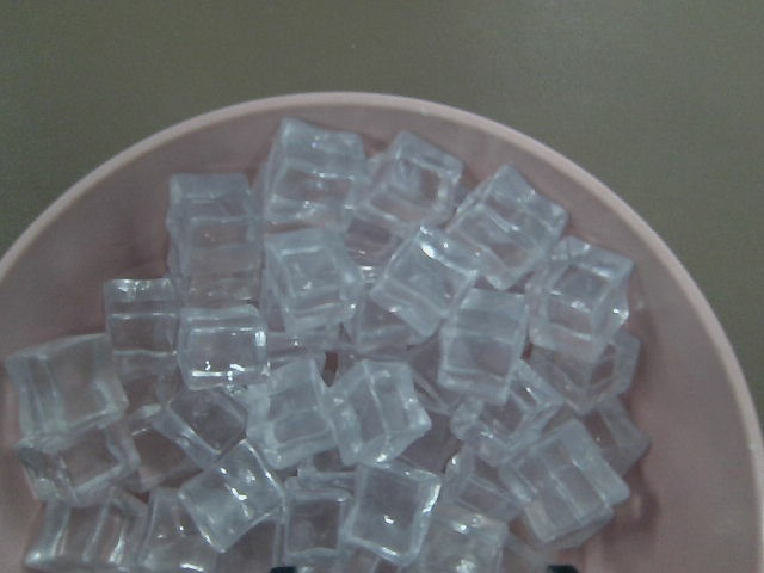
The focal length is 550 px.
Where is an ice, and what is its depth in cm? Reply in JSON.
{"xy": [484, 334], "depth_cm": 15.8}
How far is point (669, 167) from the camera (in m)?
0.235
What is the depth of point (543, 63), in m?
0.245
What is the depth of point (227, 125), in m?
0.155
